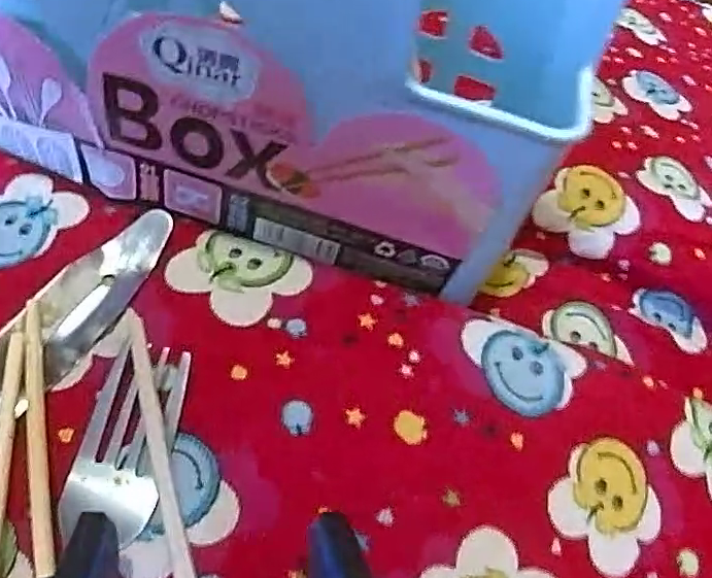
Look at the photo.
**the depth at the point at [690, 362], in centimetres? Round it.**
Roughly 21 centimetres from the viewpoint.

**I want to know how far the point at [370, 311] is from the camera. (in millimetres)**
Looks like 184 millimetres.

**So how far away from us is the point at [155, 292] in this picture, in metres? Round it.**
Maybe 0.18 metres.

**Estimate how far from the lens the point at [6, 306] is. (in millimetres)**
Looks like 164 millimetres.

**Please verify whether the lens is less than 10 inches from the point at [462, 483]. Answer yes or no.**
Yes

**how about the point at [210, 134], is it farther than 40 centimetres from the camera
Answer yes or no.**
No

